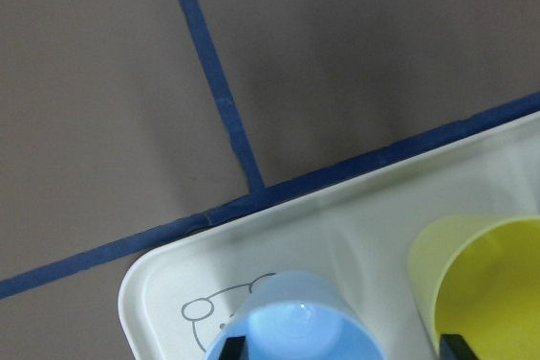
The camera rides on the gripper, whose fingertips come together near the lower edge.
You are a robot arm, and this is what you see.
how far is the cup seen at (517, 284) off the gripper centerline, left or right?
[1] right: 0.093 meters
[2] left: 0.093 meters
1

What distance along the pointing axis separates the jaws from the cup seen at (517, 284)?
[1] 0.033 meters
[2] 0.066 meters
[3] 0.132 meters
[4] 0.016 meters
2

